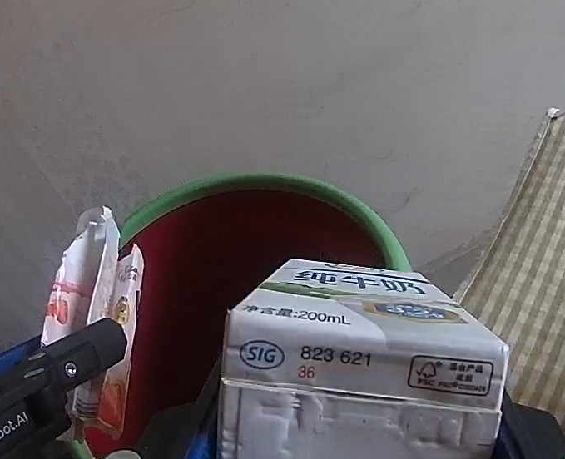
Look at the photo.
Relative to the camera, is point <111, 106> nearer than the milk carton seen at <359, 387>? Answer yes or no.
no
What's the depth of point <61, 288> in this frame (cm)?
20.9
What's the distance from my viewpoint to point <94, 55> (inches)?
15.9
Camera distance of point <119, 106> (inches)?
17.4
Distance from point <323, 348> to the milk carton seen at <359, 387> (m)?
0.009
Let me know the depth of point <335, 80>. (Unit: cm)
49.6
